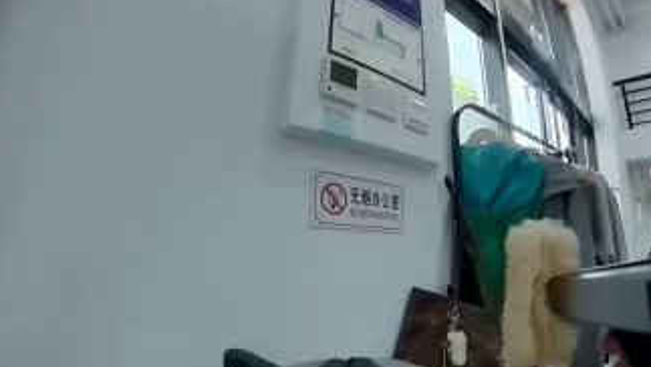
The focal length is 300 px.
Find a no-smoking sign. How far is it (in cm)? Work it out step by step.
Position in the image: (347, 204)
Edges: (355, 228), (359, 177)
Size in the image = √((359 − 355)² + (228 − 177)²) = 51 px
True size ≈ 11.1 cm
Distance = focal length × true size ÷ size in the image = 300 × 11.1 ÷ 51 = 65.3 cm
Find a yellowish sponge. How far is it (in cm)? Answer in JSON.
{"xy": [537, 335], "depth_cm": 16.4}
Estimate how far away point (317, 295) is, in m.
0.584
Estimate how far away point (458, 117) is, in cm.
81.8
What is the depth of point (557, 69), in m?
2.372
